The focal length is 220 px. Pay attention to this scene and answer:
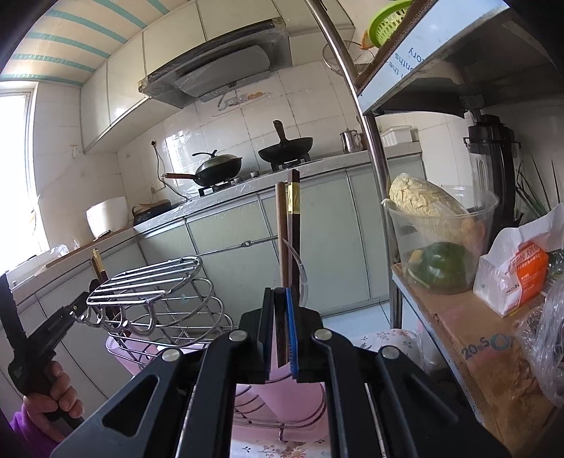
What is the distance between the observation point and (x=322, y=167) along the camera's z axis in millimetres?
849

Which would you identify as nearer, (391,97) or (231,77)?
(391,97)

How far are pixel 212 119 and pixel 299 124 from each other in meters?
0.623

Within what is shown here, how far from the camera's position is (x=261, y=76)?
1.191 m

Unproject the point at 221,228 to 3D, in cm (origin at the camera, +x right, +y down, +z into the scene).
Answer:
(-27.3, -5.0, 98.1)

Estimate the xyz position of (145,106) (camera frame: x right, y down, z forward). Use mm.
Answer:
(-895, -875, 1024)

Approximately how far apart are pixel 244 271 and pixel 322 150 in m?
0.913

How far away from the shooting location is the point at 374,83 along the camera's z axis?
0.260m

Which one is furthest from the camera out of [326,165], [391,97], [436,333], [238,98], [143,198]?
[143,198]

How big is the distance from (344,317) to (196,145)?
1486 millimetres

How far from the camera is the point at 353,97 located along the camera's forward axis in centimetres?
37.9

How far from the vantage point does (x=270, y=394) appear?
13.8 centimetres

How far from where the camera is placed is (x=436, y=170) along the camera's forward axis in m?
0.699

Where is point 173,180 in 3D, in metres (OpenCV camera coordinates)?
(-0.836, -0.460, 1.500)

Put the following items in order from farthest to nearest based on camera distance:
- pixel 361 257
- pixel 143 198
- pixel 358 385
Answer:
pixel 143 198
pixel 361 257
pixel 358 385

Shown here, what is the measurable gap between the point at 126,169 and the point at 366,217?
75.54 inches

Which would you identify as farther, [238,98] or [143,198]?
[143,198]

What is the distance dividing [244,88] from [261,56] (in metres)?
0.323

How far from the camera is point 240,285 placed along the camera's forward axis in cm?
106.3

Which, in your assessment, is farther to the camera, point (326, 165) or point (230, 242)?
point (230, 242)

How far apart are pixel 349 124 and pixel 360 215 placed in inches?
29.94

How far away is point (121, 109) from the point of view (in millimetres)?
964

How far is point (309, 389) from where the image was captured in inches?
5.83
